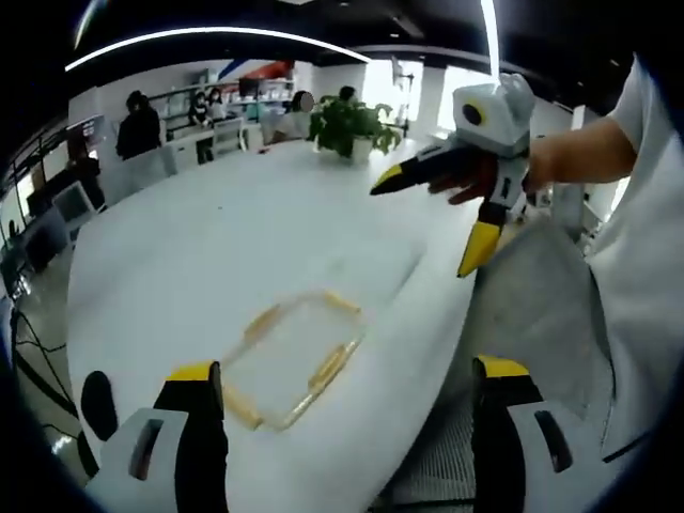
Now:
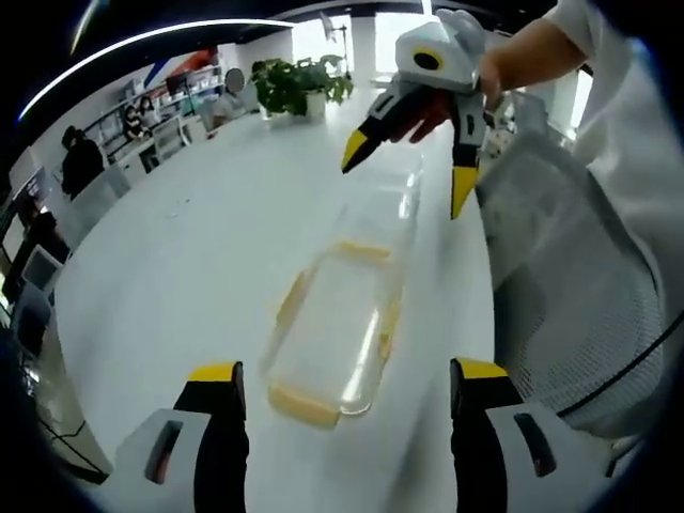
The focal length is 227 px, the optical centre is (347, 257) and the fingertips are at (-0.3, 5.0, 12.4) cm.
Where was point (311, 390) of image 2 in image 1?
[249, 399]
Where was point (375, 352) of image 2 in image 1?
[311, 386]
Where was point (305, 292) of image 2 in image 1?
[275, 322]
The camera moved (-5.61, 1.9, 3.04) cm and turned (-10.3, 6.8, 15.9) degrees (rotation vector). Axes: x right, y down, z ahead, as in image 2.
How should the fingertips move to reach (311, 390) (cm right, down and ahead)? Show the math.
In image 1: (249, 399)
Lens distortion: too large to triangulate
Depth ≈ 17.5 cm
Right of the camera ≈ -3.2 cm
Down from the camera ≈ 11.9 cm
Offset = (right, down, depth) - fingertips = (-3.2, 11.9, 17.5) - (-0.3, 5.0, 12.4) = (-2.9, 6.9, 5.1) cm
If I closed now, would that point be between the fingertips? no
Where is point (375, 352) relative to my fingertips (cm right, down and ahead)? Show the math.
In image 1: (311, 386)
Lens distortion: large, but it mostly cancels out here
Without the rotation = (311, 386) rotated by (10.3, -6.8, -15.9) degrees = (317, 346)
Disparity in x = 317 - 375 = -58 px
Pixels from centre = 317 - 347 = -30 px
Depth = (focal length · move right - pixels from centre · move ahead) / disparity = (227 · (-5.61) - (-30) · 3.04) / (-58) = (-1273.47 - (-91.2)) / (-58) = -1182.27 / (-58) = 20.4 cm
Right of the camera ≈ 2.7 cm
Down from the camera ≈ 9.1 cm
Offset = (right, down, depth) - fingertips = (2.7, 9.1, 20.4) - (-0.3, 5.0, 12.4) = (3.0, 4.1, 8.0) cm
If I closed now, would that point be between the fingertips? no
